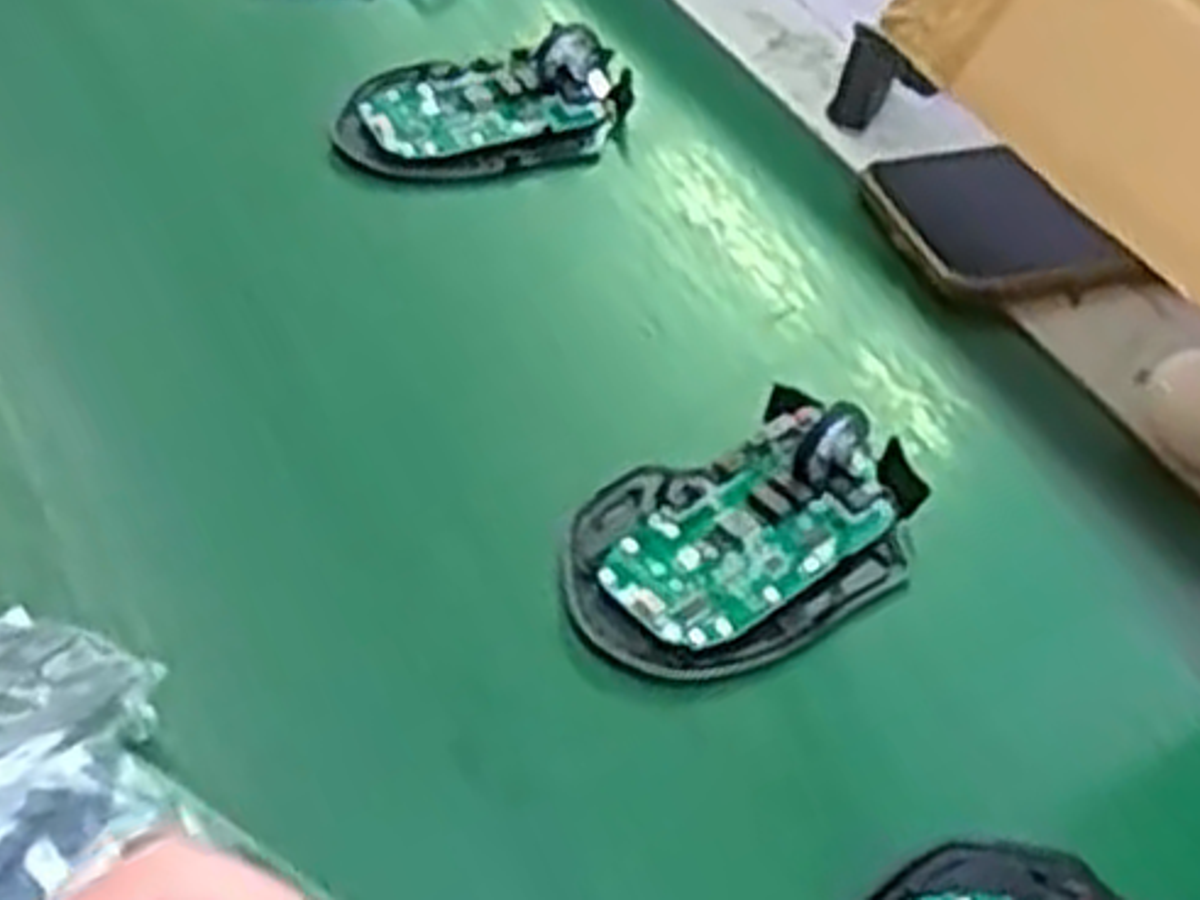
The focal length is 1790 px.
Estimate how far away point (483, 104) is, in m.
0.671
